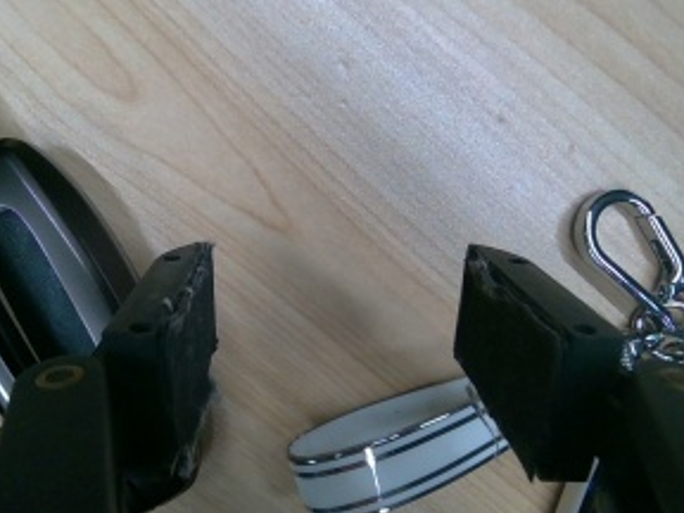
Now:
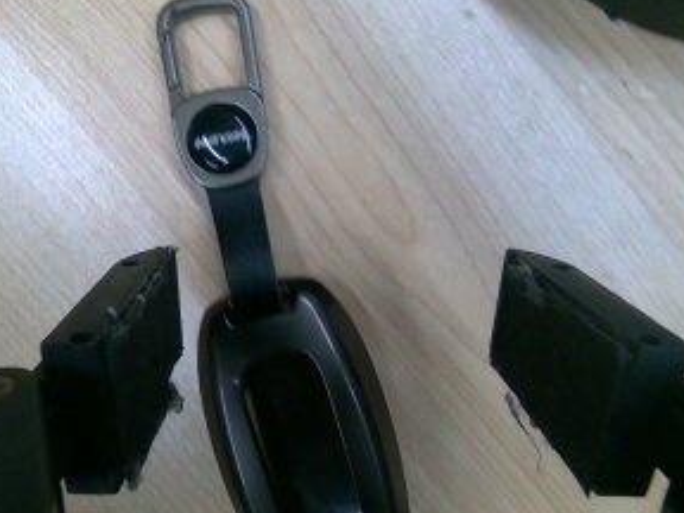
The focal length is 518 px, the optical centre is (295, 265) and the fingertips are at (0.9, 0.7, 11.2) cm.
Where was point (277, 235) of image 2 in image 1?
out of view
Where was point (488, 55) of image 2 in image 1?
out of view
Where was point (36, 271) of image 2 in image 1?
out of view
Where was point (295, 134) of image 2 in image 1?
out of view
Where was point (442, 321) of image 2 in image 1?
[182, 173]
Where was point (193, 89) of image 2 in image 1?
out of view
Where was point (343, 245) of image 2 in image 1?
[59, 110]
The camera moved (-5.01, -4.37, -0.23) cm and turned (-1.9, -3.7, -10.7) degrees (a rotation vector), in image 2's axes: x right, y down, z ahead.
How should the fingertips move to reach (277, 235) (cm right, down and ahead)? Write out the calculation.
In image 1: out of view, so can't triangulate
Depth ≈ 12.5 cm
Right of the camera = (x - centre x) · depth / focal length = (277 - 295) · 12.5 / 518 = -0.4 cm
Down from the camera = (y - centre y) · depth / focal length = (235 - 265) · 12.5 / 518 = -0.7 cm
From the fingertips = (right, down, depth) - fingertips = (-0.4, -0.7, 12.5) - (0.9, 0.7, 11.2) = (-1.3, -1.4, 1.3) cm
Between the fingers? no
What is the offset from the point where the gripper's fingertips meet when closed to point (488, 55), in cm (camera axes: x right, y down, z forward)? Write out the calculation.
In image 1: out of view, so can't triangulate
Depth ≈ 11.9 cm
Right of the camera = (x - centre x) · depth / focal length = (488 - 295) · 11.9 / 518 = 4.4 cm
Down from the camera = (y - centre y) · depth / focal length = (55 - 265) · 11.9 / 518 = -4.8 cm
From the fingertips = (right, down, depth) - fingertips = (4.4, -4.8, 11.9) - (0.9, 0.7, 11.2) = (3.5, -5.5, 0.7) cm
Between the fingers? no
